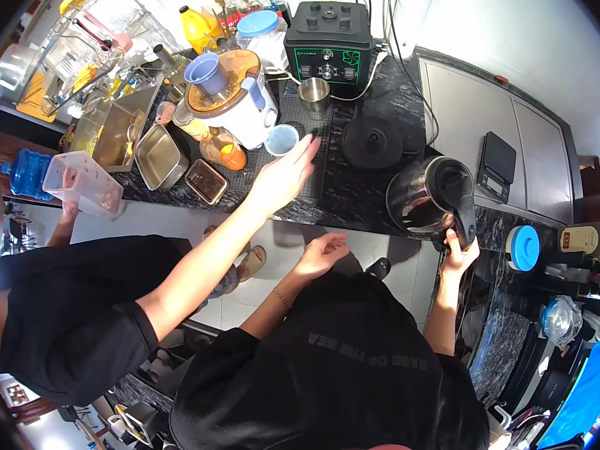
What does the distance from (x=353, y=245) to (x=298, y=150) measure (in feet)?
3.581

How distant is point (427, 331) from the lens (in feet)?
1.235

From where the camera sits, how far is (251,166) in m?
0.587

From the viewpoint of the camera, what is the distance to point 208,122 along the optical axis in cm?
45.4

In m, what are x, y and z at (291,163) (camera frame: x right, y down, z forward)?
(-0.014, -0.104, 0.377)

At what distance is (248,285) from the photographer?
1.467 m

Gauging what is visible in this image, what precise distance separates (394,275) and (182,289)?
1295 millimetres

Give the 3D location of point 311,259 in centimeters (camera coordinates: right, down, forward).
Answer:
(2.0, 6.1, 40.9)

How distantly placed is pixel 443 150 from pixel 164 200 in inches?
33.00

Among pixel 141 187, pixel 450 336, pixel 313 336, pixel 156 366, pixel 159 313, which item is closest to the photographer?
pixel 313 336

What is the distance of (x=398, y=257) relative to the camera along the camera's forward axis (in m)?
1.307

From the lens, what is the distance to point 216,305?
4.825 ft

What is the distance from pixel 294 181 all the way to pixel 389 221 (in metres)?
0.272

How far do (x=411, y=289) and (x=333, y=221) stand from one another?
1.062 meters

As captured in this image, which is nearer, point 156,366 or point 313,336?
point 313,336

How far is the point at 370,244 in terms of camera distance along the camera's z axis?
53.62 inches

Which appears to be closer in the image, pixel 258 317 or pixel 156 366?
pixel 258 317

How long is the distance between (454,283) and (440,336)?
0.346 ft

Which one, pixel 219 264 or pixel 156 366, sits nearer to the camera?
pixel 219 264

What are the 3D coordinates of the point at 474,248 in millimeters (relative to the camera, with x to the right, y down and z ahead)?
(328, 43, 340)

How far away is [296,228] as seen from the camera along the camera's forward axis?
4.630 ft

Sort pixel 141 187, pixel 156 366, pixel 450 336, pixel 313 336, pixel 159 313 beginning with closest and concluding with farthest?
1. pixel 313 336
2. pixel 159 313
3. pixel 450 336
4. pixel 141 187
5. pixel 156 366

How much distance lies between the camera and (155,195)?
642 mm
